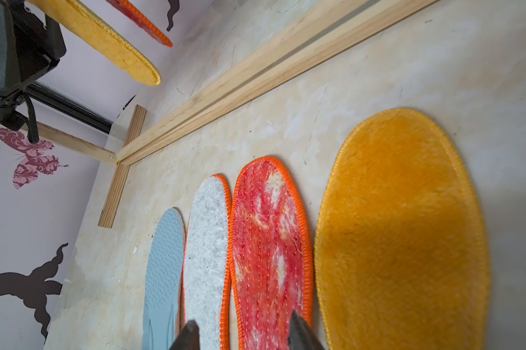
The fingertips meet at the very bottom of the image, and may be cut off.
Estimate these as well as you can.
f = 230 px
The side-to-side move that centers the gripper on the felt insole at pixel (402, 256) is 0.080 meters right.
The gripper's remaining advance to be level with the felt insole at pixel (402, 256) is 0.031 meters.
In the wrist camera image, the vertical offset of the felt insole at pixel (402, 256) from the gripper's pointing line is 0.011 meters up.
